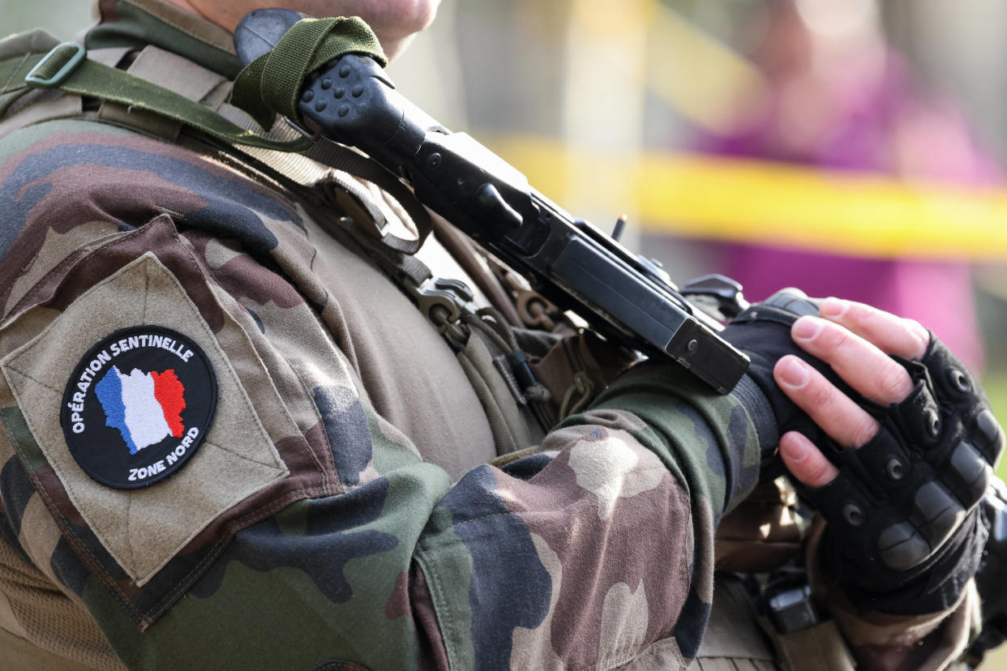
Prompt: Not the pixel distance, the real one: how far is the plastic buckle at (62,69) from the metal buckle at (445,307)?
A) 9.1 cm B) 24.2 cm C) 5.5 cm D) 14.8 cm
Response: B)

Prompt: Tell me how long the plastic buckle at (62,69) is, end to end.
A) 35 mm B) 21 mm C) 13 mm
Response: A)

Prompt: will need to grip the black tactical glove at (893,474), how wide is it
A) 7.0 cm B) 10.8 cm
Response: B)

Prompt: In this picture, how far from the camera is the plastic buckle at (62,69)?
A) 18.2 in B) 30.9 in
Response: B)

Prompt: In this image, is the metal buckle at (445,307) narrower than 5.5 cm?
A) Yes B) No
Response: A)

